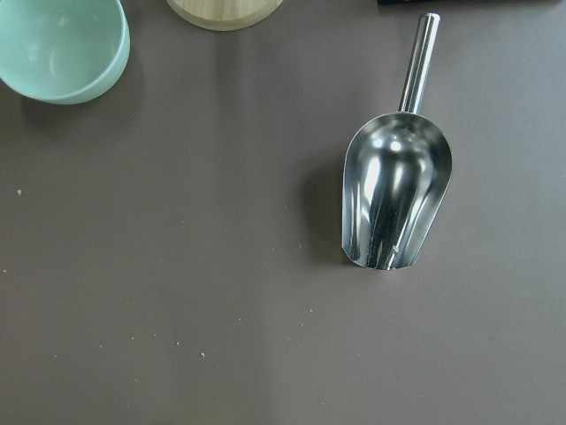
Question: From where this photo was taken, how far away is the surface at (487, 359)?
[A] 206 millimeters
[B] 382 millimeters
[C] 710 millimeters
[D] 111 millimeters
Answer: [B]

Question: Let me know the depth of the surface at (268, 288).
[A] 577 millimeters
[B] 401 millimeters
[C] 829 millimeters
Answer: [B]

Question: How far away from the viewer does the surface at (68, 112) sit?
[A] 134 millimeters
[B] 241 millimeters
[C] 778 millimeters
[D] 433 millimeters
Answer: [D]

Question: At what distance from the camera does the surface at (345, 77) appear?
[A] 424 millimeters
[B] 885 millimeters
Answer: [A]

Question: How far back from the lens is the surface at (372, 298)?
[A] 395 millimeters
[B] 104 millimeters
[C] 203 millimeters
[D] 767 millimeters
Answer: [A]

